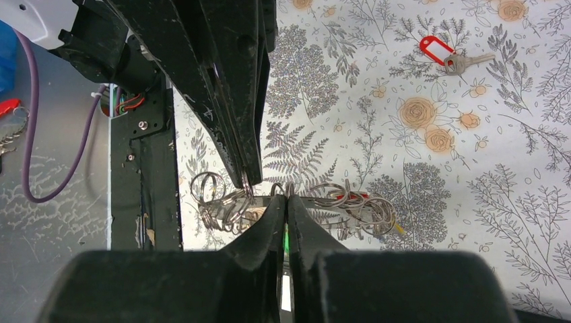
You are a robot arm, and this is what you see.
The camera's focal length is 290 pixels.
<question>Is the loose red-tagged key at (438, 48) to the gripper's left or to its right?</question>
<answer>right</answer>
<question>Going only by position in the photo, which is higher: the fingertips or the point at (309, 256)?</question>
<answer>the fingertips</answer>
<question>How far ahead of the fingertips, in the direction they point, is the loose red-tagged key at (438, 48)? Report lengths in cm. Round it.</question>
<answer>25</answer>
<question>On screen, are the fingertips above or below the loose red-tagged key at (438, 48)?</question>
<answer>below</answer>
